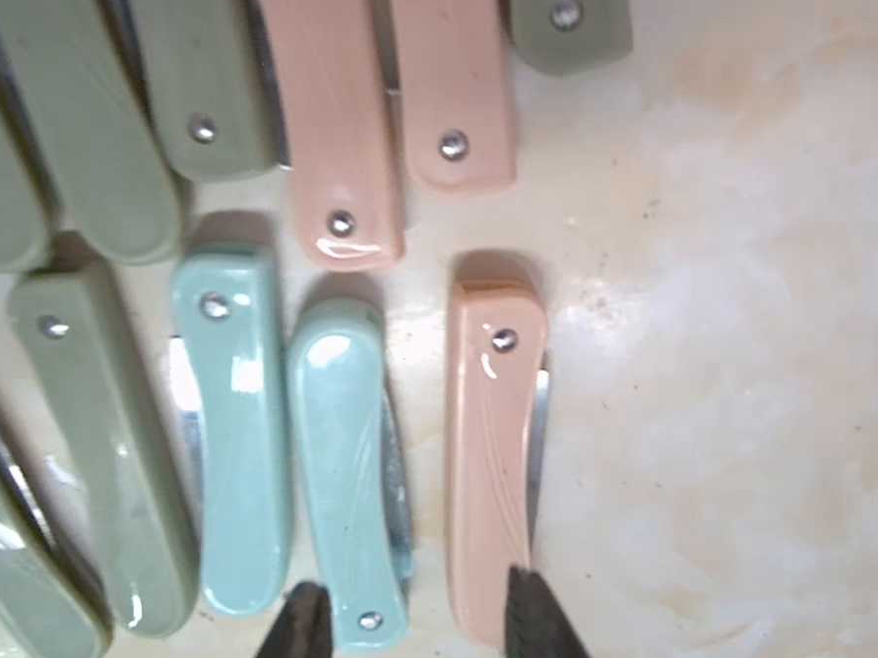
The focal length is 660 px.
Input: Does the mint bench knife surpass 2.1 inches in width? Yes or no?
Output: No
